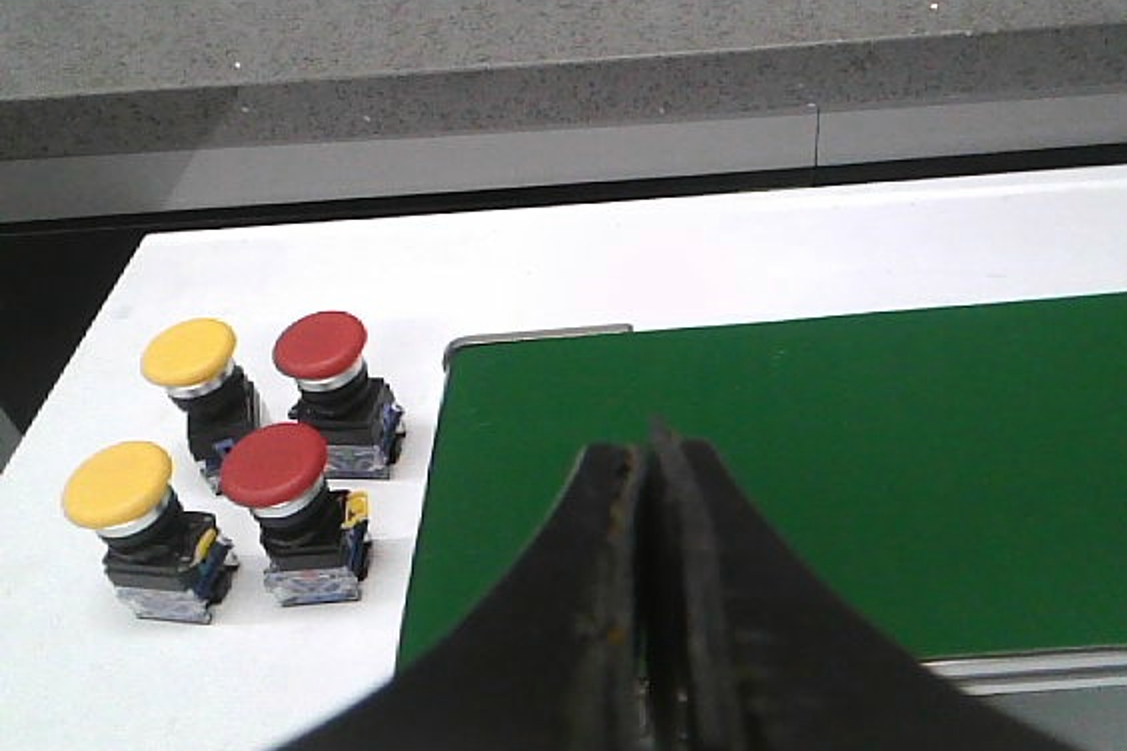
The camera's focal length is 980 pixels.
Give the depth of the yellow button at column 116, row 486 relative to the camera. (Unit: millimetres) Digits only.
356
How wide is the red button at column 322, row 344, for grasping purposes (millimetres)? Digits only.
37
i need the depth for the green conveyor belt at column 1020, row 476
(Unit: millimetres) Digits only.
335
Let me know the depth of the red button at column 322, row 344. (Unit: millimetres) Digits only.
407
